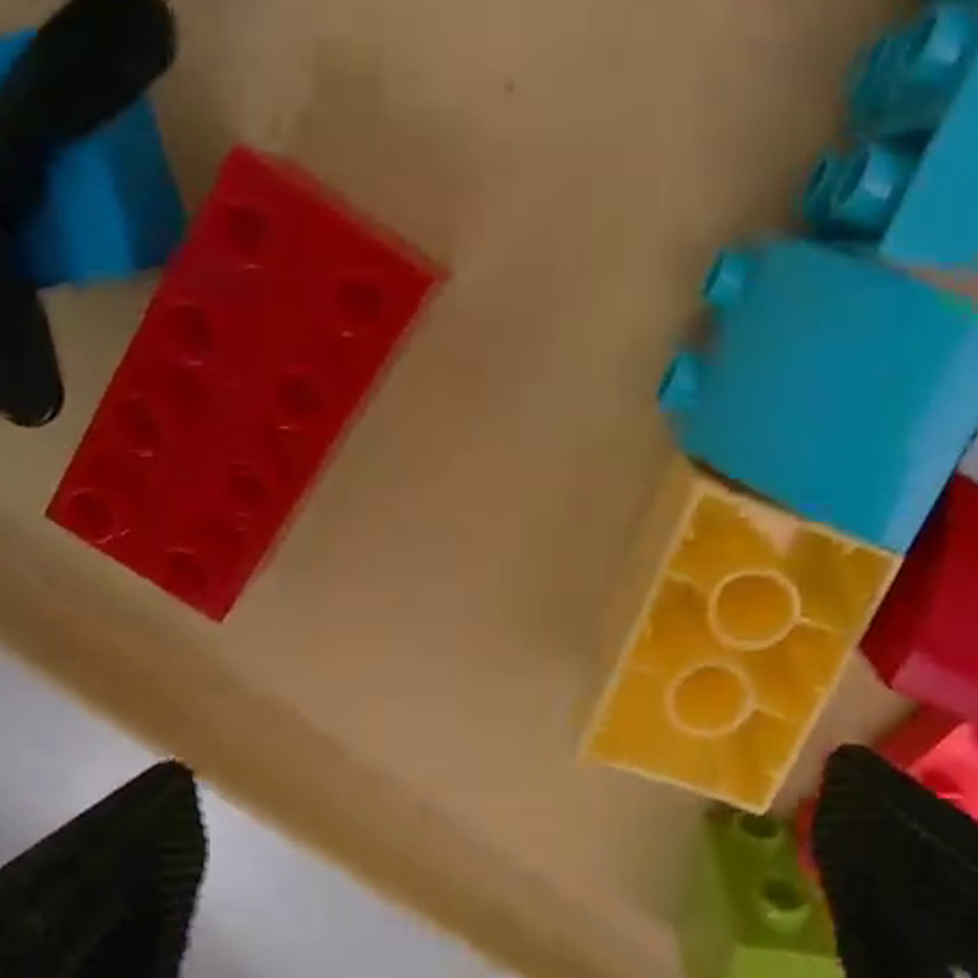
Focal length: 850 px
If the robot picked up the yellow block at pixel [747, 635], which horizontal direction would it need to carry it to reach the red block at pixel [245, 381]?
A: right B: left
B

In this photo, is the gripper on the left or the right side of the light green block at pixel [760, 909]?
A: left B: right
A

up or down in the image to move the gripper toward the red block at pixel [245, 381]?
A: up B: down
A

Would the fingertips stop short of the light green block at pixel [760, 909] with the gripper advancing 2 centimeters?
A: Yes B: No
A

